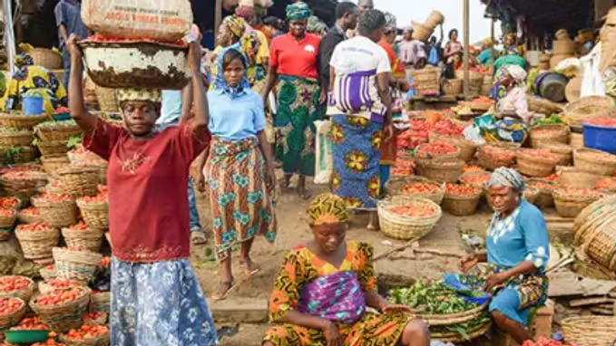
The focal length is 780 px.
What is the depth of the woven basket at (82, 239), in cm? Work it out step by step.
Opposite edges: (61, 233), (103, 239)
Physical size ~ 36.7 cm
Size in pixels = sqrt((103 - 61)**2 + (239 - 233)**2) = 42 px
Distance = focal length * physical size / size in pixels = 780 * 36.7 / 42 = 681.6 cm
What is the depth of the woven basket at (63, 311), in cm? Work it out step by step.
Opposite edges: (29, 304), (91, 294)
Physical size ~ 40.8 cm
Size in pixels = sqrt((91 - 29)**2 + (304 - 294)**2) = 63 px
Distance = focal length * physical size / size in pixels = 780 * 40.8 / 63 = 505.1 cm
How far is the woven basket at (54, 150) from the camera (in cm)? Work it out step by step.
Opposite edges: (38, 149), (67, 149)
Physical size ~ 33.1 cm
Size in pixels = 67 - 38 = 29 px
Distance = focal length * physical size / size in pixels = 780 * 33.1 / 29 = 890.3 cm
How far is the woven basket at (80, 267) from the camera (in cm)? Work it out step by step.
Opposite edges: (52, 252), (100, 263)
Physical size ~ 39.6 cm
Size in pixels = sqrt((100 - 52)**2 + (263 - 252)**2) = 49 px
Distance = focal length * physical size / size in pixels = 780 * 39.6 / 49 = 630.4 cm
